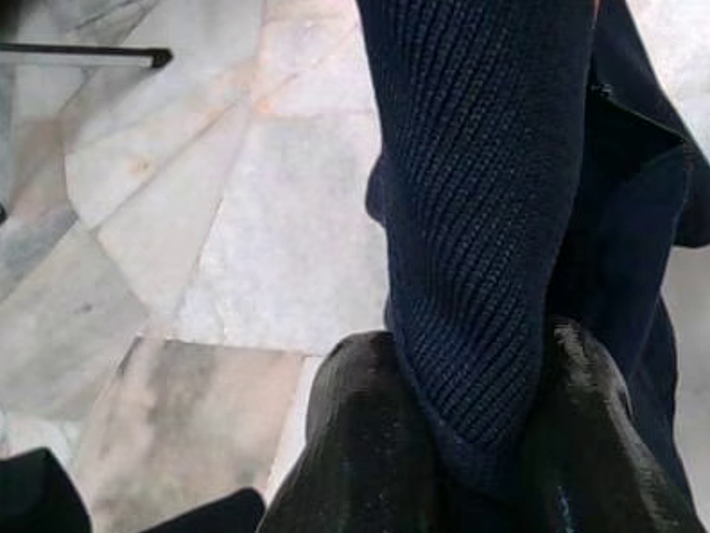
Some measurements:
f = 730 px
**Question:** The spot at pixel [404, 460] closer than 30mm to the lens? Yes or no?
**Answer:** No.

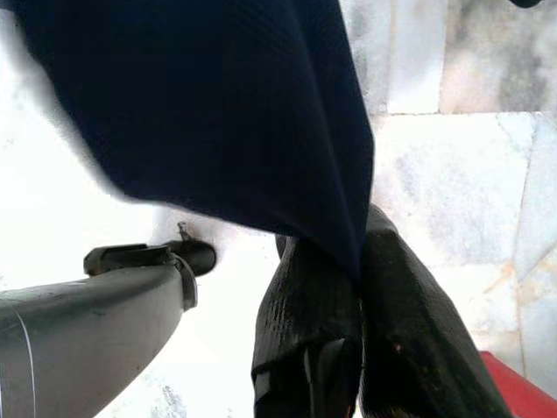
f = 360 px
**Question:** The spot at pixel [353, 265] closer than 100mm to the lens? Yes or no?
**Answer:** Yes.

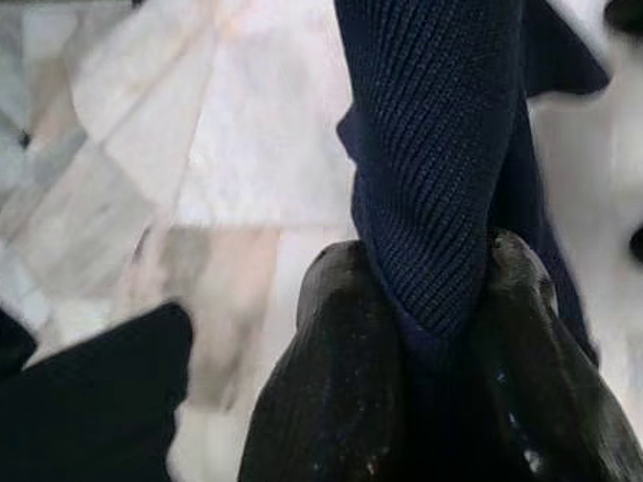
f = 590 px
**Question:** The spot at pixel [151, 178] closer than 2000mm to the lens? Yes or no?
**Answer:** Yes.

